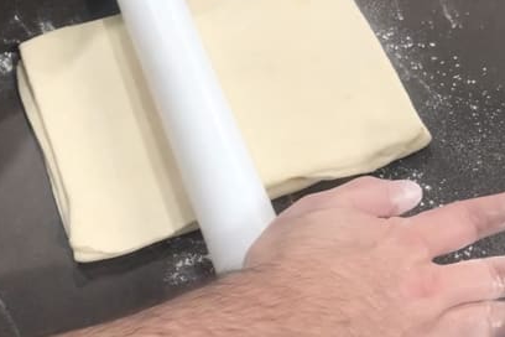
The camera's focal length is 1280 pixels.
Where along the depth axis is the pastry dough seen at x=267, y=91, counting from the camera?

922 mm

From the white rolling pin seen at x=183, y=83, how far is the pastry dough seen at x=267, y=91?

74 mm

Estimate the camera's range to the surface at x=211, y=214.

846 mm

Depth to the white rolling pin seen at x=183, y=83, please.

878 mm

